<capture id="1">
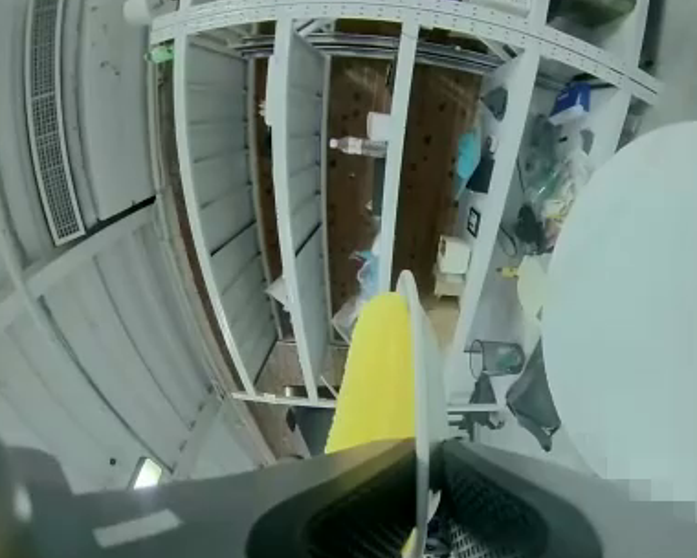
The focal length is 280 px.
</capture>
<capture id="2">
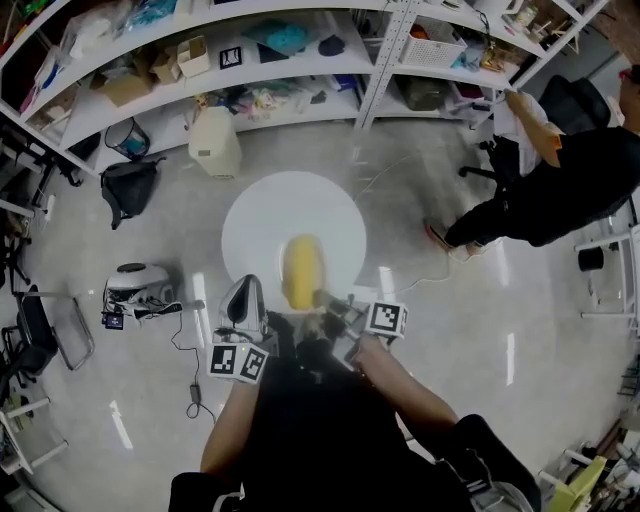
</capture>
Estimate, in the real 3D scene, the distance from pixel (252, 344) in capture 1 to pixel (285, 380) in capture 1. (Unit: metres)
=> 0.98
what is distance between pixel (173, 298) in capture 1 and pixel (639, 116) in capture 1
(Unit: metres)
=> 3.19
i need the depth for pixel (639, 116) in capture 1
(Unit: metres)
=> 0.67
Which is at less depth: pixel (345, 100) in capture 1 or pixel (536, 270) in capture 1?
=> pixel (536, 270) in capture 1
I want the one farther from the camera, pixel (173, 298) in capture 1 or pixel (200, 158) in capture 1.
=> pixel (173, 298) in capture 1
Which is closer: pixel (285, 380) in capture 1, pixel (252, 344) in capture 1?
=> pixel (252, 344) in capture 1
